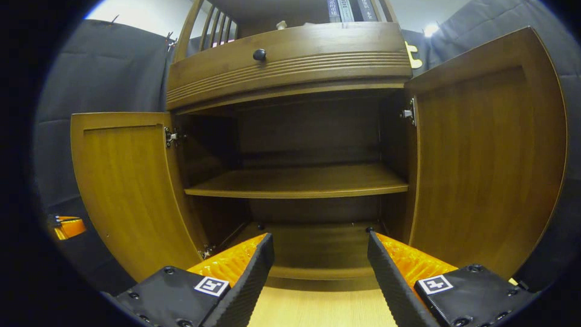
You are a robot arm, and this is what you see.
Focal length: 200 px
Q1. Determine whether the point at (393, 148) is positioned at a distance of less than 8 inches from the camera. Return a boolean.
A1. false

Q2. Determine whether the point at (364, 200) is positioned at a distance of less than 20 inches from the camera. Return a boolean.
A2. false

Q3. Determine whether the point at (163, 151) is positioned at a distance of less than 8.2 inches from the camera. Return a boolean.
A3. false

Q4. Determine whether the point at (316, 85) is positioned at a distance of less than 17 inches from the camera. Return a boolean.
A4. true

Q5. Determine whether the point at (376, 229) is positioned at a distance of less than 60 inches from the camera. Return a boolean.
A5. true

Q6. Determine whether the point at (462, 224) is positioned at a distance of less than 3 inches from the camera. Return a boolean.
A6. false

